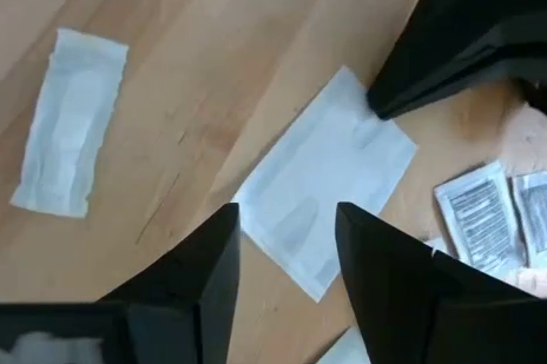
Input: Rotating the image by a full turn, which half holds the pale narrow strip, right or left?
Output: left
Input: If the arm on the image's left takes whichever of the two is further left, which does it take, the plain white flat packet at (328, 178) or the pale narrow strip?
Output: the pale narrow strip
